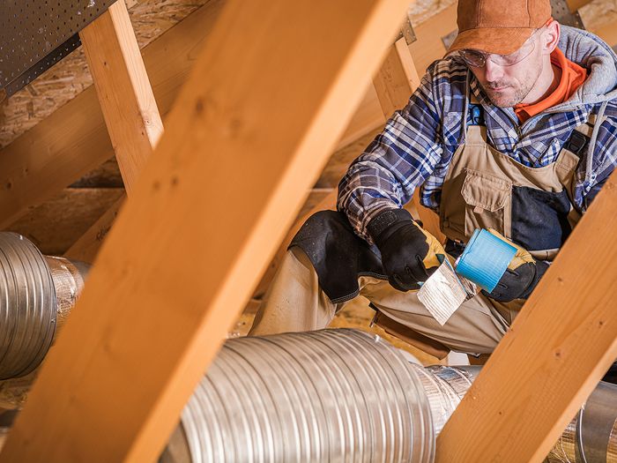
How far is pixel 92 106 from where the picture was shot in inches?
100

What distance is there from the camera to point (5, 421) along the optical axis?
1312 mm

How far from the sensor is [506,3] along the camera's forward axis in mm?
1767

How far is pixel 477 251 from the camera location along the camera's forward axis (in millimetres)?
1523

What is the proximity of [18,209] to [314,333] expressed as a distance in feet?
5.94

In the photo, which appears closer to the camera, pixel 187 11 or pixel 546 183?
pixel 546 183

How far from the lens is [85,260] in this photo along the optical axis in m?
2.90

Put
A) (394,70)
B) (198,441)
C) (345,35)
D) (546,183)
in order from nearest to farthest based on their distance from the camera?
(345,35)
(198,441)
(546,183)
(394,70)

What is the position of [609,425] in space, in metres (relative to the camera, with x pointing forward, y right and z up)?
(1.37, 0.56, -0.36)

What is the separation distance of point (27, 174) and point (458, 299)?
1.83m

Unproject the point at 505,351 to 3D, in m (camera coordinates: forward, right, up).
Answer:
(1.22, 0.33, -0.20)

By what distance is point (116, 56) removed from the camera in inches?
72.7

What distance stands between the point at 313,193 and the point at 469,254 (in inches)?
73.0

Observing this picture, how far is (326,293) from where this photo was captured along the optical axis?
1.80 meters

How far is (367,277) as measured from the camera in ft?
6.15

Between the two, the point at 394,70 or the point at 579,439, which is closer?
the point at 579,439

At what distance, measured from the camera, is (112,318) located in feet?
2.58

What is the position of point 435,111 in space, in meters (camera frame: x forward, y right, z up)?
(1.96, 0.34, 0.32)

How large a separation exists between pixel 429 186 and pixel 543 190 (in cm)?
32

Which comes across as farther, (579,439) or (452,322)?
(452,322)

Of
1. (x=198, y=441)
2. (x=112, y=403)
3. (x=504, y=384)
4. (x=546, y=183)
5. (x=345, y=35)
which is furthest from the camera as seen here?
(x=546, y=183)

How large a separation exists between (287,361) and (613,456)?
2.10 feet

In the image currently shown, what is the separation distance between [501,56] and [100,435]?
1.37m
